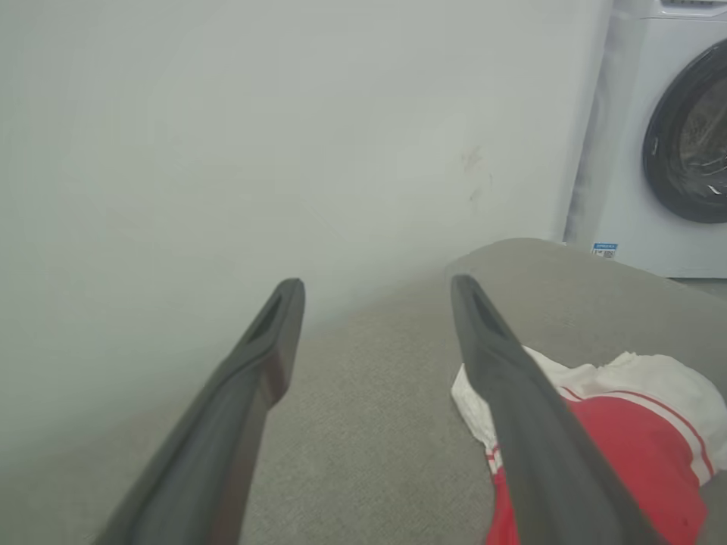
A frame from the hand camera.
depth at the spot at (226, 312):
21.8 in
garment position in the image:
(625, 447)
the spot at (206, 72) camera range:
16.9 in
